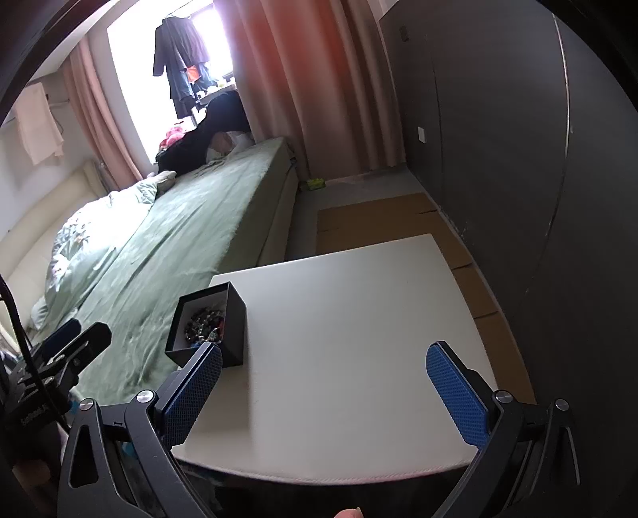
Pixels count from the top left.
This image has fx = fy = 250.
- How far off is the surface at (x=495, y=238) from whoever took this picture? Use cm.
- about 68.4cm
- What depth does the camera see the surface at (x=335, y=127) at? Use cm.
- about 140.8cm
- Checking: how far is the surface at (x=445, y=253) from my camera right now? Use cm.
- about 96.0cm
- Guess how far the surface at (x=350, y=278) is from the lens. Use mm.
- about 384mm
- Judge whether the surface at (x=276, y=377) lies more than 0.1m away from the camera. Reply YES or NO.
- YES
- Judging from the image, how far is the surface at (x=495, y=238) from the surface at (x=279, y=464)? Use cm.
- about 86.5cm
